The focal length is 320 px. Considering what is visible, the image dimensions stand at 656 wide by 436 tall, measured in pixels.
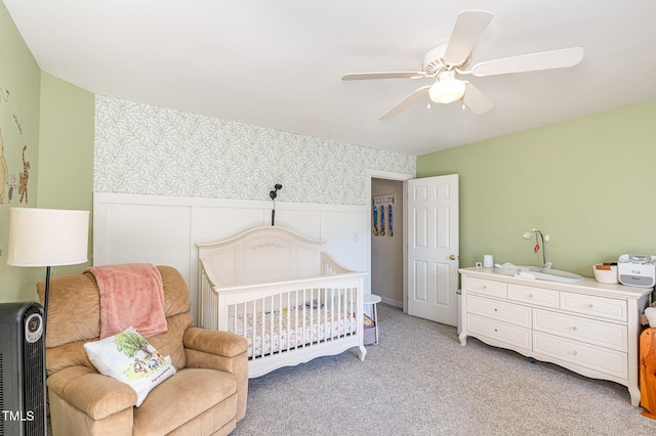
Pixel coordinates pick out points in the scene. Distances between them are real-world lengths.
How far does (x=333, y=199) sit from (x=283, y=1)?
2693 millimetres

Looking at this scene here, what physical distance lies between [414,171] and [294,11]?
3.59m

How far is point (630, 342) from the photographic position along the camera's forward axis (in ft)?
7.73

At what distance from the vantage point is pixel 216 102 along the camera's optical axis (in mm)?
2795

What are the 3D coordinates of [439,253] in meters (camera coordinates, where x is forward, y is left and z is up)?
(4.28, -1.48, -0.47)

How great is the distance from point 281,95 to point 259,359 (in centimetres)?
211

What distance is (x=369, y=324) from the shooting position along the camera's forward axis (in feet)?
11.4

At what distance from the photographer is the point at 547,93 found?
255cm

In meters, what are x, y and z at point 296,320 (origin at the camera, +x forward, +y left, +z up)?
(2.69, 0.26, -0.86)

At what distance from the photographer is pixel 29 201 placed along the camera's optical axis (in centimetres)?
205

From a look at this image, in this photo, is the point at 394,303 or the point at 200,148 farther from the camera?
the point at 394,303

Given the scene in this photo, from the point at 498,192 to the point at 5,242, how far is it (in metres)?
4.32

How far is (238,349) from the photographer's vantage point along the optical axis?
1.99m

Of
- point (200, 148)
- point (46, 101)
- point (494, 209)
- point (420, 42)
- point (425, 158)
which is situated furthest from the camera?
point (425, 158)

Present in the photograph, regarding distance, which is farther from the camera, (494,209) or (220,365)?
(494,209)

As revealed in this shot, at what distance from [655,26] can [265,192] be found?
10.2 feet

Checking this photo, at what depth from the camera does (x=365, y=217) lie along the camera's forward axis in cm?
433

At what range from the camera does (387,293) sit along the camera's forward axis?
5.34m

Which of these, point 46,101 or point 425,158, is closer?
point 46,101

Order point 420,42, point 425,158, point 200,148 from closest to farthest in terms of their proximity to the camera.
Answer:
point 420,42 < point 200,148 < point 425,158

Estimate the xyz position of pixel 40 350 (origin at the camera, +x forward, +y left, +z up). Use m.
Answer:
(1.05, 0.94, -0.43)

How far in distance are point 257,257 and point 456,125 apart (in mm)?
2510

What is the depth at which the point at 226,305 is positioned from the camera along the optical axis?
7.82 ft
